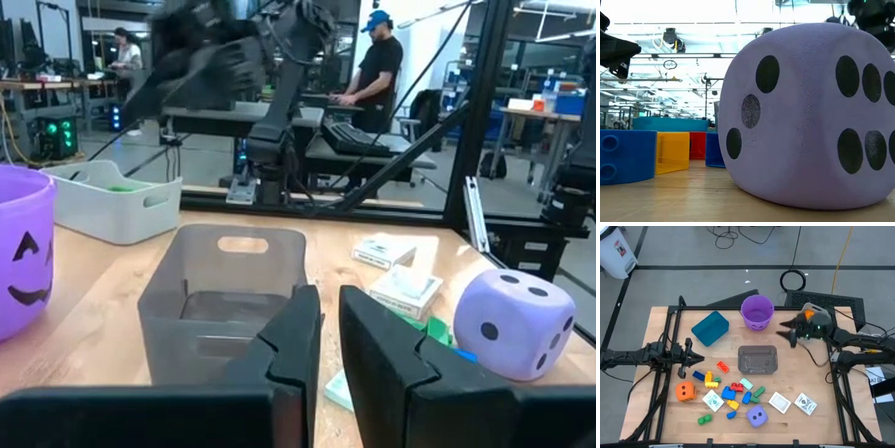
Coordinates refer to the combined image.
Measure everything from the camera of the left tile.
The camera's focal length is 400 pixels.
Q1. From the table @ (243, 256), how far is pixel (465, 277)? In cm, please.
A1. 33.1 centimetres

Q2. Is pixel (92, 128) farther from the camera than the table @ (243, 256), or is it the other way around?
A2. Pixel (92, 128)

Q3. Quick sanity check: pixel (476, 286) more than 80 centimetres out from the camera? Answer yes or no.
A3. No

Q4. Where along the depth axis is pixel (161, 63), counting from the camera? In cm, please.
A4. 43.1 centimetres

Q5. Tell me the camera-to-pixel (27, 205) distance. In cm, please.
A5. 32.2 centimetres

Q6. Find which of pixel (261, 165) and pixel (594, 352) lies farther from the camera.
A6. Pixel (261, 165)

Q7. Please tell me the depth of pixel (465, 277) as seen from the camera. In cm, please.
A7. 58.3 centimetres

